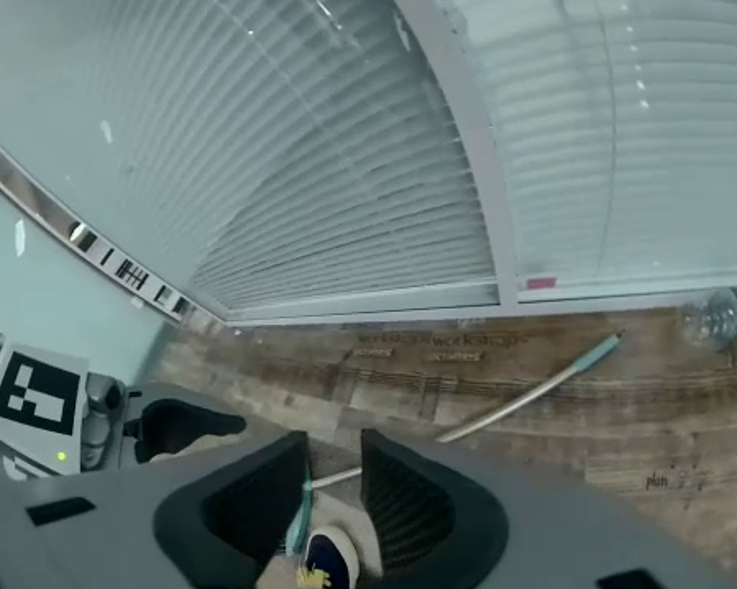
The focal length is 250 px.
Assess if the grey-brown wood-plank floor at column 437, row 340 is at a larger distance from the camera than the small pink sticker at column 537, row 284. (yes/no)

yes

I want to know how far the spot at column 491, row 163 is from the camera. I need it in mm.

268

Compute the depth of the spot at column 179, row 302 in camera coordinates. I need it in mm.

1744

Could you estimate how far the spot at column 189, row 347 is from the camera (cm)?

125.8

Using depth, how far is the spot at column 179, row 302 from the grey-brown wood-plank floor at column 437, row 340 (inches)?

82.9

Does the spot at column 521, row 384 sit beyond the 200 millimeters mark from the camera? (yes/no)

yes

